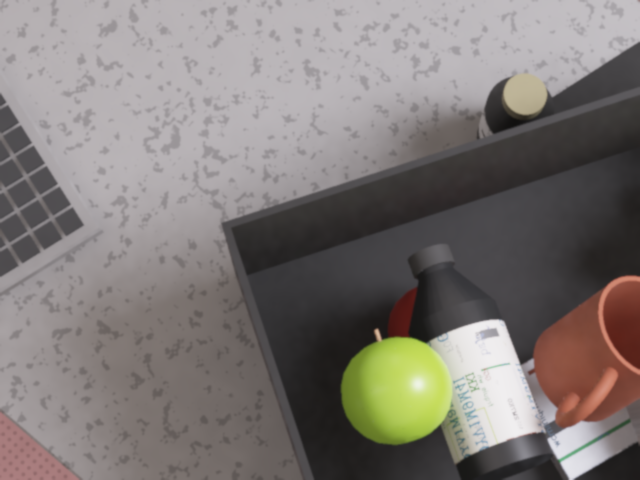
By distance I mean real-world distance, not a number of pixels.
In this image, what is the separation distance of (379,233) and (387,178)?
6.38 inches

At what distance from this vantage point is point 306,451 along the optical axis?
1246mm

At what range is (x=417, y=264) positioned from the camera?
3.804ft

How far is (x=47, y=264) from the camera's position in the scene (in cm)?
127.2

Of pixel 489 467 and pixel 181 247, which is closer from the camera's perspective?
pixel 489 467

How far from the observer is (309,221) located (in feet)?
3.84

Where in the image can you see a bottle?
(478, 371)

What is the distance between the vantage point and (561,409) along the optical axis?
3.650 ft

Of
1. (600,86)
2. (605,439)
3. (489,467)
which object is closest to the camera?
(489,467)

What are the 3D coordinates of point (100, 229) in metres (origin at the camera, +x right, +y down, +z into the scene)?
(-0.164, -0.008, 1.275)

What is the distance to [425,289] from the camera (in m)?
1.15

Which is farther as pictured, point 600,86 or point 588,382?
point 600,86

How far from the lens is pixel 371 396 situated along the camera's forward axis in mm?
1074

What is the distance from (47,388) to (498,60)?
0.42 metres

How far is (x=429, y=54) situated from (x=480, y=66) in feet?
0.13

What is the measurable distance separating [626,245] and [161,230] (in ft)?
1.15

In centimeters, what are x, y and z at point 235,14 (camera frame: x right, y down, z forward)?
(-6.6, -17.5, 132.3)

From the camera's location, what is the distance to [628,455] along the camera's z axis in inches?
48.99
